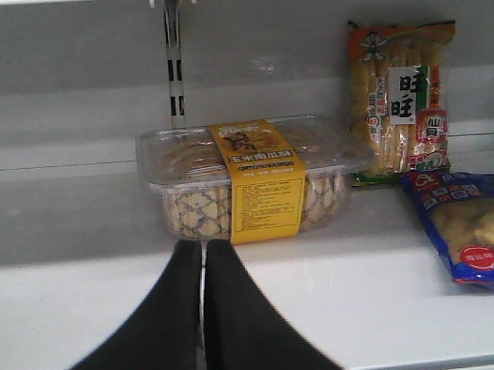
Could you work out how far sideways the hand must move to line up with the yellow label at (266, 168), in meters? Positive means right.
+0.062
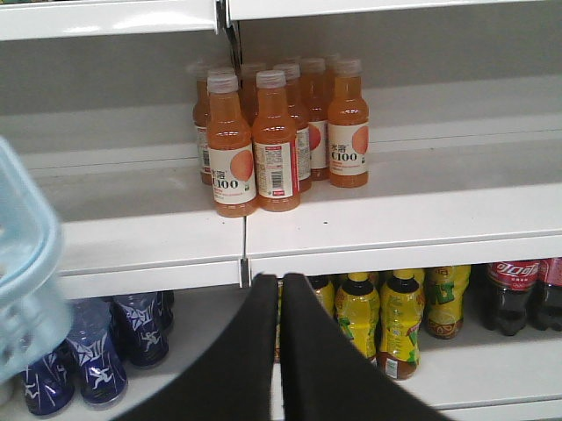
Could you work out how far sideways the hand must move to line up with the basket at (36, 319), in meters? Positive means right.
-0.171
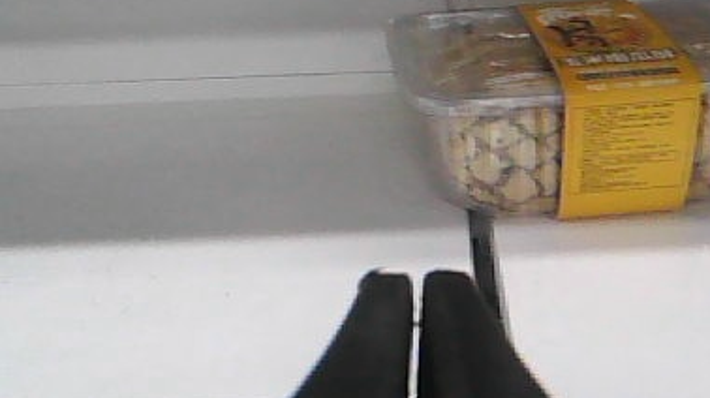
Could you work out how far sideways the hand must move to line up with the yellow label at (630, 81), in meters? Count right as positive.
+0.115
